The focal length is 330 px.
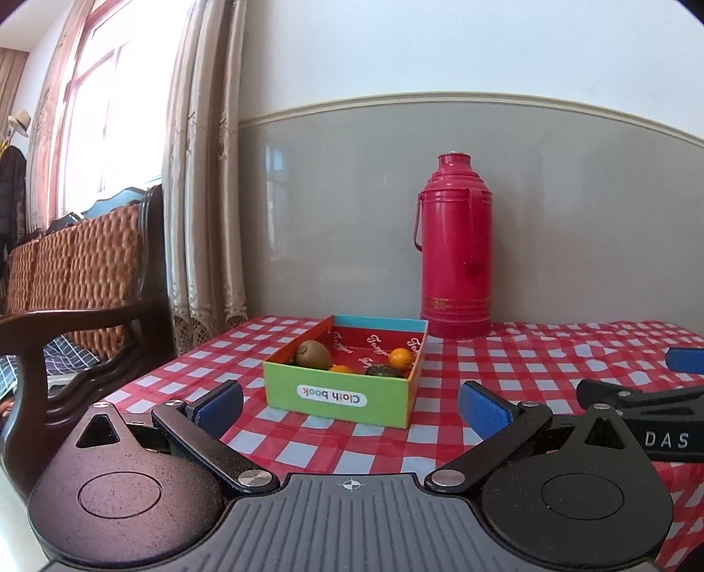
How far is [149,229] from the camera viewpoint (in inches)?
30.62

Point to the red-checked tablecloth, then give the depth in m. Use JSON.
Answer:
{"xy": [528, 365], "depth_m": 0.458}

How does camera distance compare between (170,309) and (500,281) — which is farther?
(170,309)

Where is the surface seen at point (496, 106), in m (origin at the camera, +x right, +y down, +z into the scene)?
(0.346, -0.473, 0.627)

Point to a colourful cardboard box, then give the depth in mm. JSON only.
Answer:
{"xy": [339, 396], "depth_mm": 331}

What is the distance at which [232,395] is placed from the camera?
12.4cm

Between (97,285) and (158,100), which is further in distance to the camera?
(158,100)

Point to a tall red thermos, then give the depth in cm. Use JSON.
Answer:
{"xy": [455, 246], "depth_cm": 57.0}

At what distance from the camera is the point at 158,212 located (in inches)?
30.88

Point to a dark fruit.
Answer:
(381, 371)

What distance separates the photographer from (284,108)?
77.0 cm

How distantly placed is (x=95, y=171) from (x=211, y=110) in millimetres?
945

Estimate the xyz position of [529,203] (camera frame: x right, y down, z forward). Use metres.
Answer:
(0.411, -0.232, 0.654)

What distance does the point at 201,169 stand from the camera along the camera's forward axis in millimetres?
705

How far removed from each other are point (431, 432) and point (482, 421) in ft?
0.718

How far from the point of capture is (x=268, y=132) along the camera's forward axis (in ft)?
2.581

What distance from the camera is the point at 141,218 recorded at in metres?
0.779

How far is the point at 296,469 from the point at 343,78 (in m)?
0.865

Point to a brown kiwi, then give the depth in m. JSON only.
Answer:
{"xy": [313, 354], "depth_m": 0.418}

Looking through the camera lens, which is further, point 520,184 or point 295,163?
point 295,163

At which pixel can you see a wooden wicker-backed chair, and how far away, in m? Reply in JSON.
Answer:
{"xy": [74, 273], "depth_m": 0.873}

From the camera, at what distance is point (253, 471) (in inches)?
2.50

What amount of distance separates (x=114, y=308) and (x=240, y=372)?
42.7 cm
